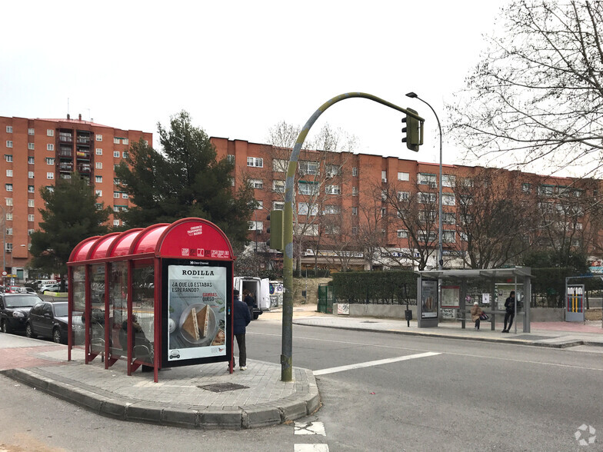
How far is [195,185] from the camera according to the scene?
4075cm

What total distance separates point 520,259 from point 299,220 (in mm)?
25900

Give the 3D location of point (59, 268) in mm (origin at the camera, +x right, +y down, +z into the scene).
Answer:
(-25509, 4502, 55031)

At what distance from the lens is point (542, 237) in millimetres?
37125

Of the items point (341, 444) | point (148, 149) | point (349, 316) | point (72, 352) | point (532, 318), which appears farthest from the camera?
point (148, 149)

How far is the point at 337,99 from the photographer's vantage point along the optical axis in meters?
9.91

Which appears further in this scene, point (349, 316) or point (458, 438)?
point (349, 316)

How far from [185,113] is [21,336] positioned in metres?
27.8

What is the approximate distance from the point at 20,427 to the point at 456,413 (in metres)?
5.95

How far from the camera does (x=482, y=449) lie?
5.91m

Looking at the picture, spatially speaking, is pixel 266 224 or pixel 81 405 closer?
pixel 81 405

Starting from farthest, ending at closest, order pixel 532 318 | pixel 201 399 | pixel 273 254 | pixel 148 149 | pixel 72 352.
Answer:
1. pixel 273 254
2. pixel 148 149
3. pixel 532 318
4. pixel 72 352
5. pixel 201 399

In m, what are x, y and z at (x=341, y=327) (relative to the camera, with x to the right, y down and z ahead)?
(1.87, 4.77, 24.61)

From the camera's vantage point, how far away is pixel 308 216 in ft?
170

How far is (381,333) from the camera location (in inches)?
868

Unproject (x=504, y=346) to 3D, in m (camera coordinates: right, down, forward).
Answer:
(6.58, 3.89, 16.88)

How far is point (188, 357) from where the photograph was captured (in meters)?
9.09

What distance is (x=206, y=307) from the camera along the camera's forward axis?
945cm

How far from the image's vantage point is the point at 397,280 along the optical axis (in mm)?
29422

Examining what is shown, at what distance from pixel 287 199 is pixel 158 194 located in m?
34.2

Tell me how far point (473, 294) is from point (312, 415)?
17.5 m

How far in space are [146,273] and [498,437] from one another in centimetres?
622

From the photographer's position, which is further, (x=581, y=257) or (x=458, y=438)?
(x=581, y=257)
